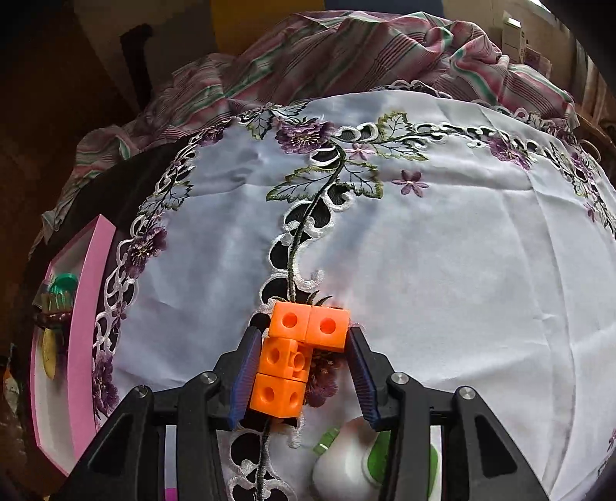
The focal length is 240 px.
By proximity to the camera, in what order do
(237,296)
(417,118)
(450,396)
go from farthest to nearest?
(417,118)
(237,296)
(450,396)

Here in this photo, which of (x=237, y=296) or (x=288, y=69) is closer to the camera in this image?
(x=237, y=296)

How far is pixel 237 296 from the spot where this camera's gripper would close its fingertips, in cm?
5.3

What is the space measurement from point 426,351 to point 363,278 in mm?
59

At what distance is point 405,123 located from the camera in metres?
0.203

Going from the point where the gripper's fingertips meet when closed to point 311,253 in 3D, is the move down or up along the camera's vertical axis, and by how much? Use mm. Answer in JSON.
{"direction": "up", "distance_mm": 47}

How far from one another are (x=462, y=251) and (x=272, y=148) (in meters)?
0.198

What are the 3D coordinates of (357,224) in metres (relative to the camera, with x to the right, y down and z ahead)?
(0.038, -0.032, 0.160)

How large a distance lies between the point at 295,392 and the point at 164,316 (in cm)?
11.6

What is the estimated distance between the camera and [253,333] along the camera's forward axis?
109 millimetres

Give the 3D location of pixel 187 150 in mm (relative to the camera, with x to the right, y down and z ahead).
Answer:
(-157, -162, 267)

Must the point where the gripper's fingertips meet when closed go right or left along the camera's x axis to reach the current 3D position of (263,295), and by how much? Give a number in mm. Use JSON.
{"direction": "left", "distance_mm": 26}

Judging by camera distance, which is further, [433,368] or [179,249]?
[179,249]

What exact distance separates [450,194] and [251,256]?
0.533 ft

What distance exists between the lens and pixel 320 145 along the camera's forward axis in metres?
0.207

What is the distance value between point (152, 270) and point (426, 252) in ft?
0.713

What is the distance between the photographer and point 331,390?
0.378 feet

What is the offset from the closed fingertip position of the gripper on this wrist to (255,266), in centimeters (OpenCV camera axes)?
(-3.4, -3.8, 3.1)

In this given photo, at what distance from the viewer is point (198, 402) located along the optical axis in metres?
0.062

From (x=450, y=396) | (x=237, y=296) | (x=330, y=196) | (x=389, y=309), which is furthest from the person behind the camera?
(x=330, y=196)

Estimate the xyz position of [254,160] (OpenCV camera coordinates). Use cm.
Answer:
(-4.8, -10.8, 21.5)

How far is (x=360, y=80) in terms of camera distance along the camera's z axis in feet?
0.966

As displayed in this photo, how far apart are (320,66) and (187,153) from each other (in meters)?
0.302

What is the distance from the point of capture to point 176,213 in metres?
0.206

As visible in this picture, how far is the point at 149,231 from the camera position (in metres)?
0.204

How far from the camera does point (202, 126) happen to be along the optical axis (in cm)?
40.8

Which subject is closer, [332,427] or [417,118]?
[332,427]
